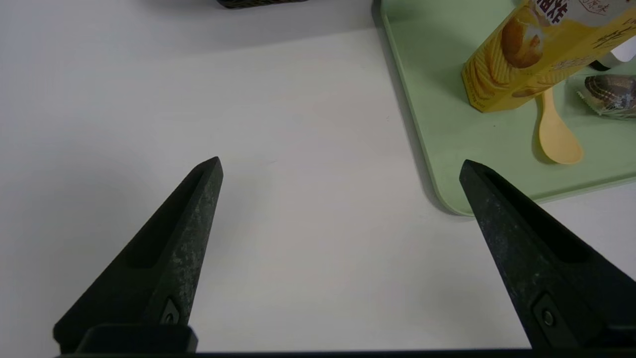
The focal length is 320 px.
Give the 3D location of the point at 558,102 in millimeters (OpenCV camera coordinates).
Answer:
(260, -85, 342)

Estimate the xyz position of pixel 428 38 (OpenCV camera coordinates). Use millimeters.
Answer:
(122, -158, 351)

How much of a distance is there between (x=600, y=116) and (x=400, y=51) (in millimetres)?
226

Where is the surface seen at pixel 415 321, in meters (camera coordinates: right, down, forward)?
(0.088, 0.125, 0.284)

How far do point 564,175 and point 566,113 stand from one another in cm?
7.1

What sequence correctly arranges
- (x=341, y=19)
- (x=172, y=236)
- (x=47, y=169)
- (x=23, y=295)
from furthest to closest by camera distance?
(x=341, y=19)
(x=47, y=169)
(x=23, y=295)
(x=172, y=236)

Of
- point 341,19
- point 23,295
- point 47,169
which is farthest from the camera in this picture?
point 341,19

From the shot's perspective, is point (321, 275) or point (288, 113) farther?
point (288, 113)

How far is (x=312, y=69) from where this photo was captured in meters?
0.337

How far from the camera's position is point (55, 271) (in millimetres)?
275

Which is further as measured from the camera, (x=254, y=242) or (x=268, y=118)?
(x=268, y=118)

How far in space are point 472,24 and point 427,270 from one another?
0.277m

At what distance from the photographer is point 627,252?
31.0 centimetres

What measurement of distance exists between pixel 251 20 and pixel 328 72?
104mm

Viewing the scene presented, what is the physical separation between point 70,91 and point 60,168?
8.0 cm

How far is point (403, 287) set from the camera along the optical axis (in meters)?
0.290

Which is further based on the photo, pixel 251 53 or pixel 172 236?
pixel 251 53

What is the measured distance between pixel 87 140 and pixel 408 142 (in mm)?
313

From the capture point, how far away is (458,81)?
13.43 inches

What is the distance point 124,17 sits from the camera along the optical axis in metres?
0.340

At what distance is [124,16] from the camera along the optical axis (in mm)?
340

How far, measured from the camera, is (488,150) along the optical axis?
0.324 metres

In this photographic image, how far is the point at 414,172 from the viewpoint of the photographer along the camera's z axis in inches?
12.45
